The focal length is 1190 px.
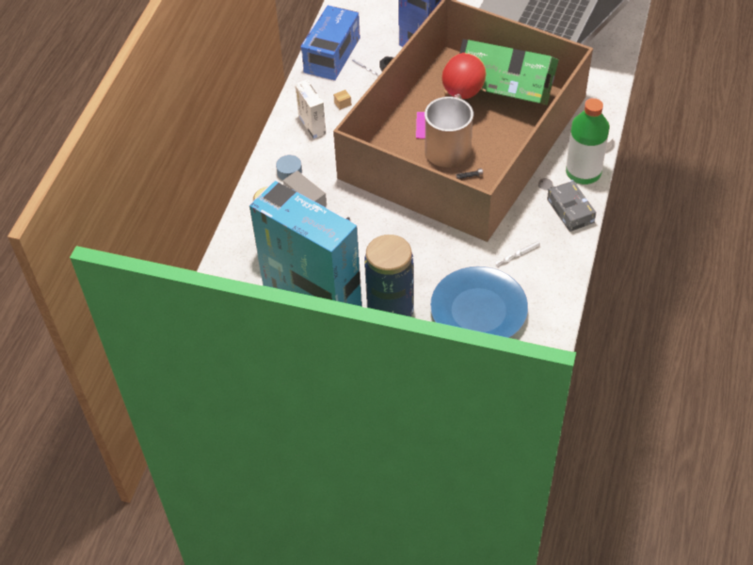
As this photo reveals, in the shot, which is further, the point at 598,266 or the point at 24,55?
the point at 24,55

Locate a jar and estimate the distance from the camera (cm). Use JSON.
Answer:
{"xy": [390, 275], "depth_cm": 180.2}

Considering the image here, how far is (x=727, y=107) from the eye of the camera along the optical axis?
3243 mm

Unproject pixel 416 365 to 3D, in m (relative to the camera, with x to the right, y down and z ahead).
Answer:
(0.051, 0.106, 1.511)

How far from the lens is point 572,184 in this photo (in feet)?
6.71

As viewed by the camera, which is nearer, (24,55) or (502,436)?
(502,436)

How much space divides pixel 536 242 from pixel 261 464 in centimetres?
58.8

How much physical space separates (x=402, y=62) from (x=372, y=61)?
0.15 meters

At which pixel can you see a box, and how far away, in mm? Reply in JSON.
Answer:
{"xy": [305, 247], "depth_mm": 1749}

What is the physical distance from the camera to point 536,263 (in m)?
1.98

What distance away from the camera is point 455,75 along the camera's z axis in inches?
82.85

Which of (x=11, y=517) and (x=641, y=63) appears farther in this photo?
(x=641, y=63)

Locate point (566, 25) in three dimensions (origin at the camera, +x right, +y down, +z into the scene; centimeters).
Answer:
(37.1, -50.1, 231.9)

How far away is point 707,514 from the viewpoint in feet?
8.24

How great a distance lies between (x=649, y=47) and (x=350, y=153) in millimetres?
1659

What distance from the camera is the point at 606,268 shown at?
2918 millimetres

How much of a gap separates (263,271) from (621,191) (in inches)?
57.06

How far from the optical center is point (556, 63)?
2.14m

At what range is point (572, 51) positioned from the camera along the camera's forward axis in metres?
2.14
